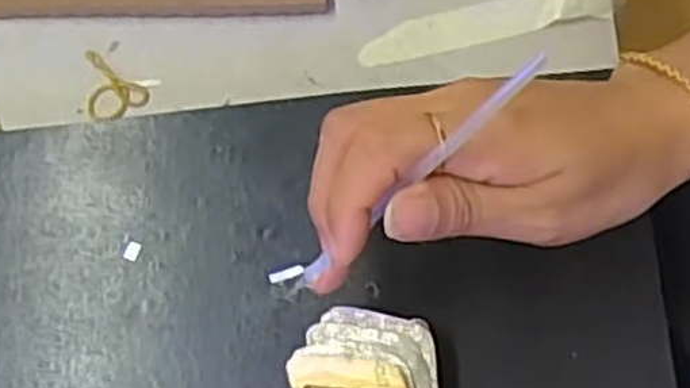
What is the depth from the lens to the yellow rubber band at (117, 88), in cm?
41.8
